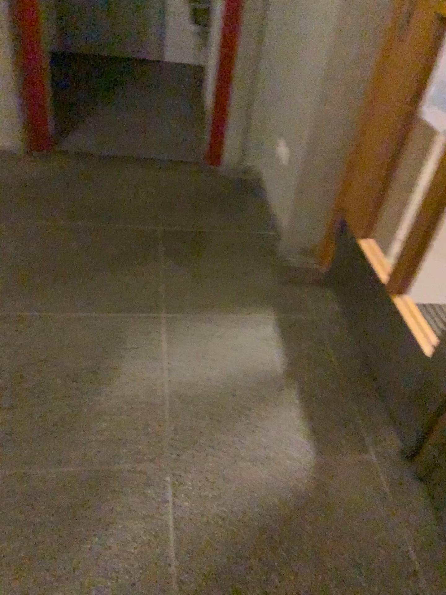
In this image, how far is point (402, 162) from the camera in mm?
2047

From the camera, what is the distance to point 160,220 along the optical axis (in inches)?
104

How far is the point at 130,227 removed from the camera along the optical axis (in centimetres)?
255

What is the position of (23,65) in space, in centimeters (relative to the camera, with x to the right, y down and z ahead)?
(-111, -126, 276)

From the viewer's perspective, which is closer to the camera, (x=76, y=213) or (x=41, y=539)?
(x=41, y=539)

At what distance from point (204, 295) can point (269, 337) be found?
361mm

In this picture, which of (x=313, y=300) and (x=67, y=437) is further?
(x=313, y=300)

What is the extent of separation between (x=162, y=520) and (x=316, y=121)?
1655 mm

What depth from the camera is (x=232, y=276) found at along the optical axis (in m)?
2.34

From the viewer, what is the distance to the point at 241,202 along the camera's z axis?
2.92 m

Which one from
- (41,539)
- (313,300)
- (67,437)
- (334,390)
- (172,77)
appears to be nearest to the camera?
(41,539)

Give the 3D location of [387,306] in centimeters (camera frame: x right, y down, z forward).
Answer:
(61, 6, 181)

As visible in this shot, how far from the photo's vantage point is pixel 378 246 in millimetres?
2432

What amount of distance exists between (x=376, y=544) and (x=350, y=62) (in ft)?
5.56

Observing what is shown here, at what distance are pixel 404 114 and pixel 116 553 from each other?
5.58ft

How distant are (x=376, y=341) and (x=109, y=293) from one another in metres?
1.11

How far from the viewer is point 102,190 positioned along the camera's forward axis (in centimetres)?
281

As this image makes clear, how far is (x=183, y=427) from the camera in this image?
1.64 metres

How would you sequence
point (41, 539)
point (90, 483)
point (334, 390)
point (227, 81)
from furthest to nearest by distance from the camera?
point (227, 81)
point (334, 390)
point (90, 483)
point (41, 539)

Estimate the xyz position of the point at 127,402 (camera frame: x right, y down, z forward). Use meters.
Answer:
(-0.32, 0.38, 1.69)

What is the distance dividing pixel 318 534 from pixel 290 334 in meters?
0.84

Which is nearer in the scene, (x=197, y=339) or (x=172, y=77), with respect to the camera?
(x=197, y=339)

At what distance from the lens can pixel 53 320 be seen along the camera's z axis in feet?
6.40
